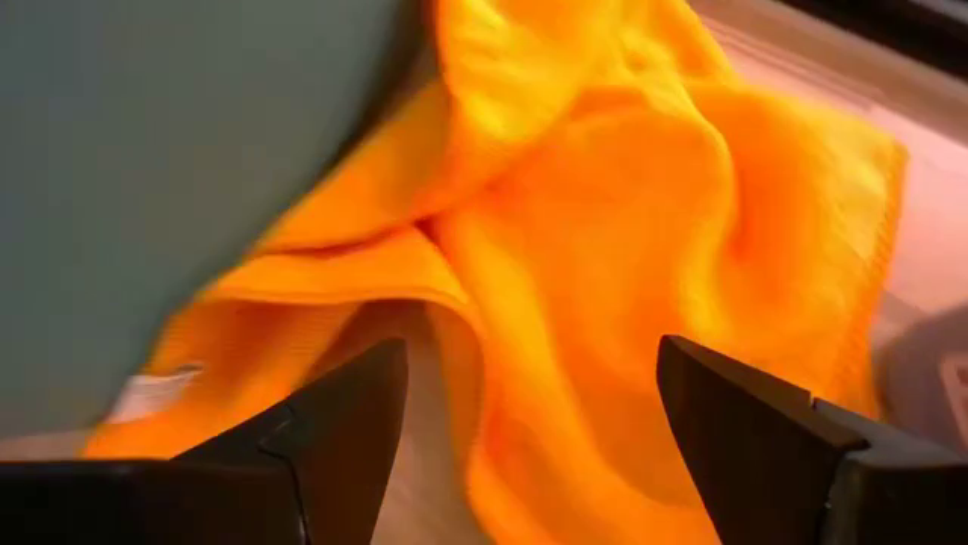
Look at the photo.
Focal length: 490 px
How far do the arm's fingertips sit from the orange towel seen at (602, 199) (millimetres)? No need to be exact. Just the number. Answer: 67
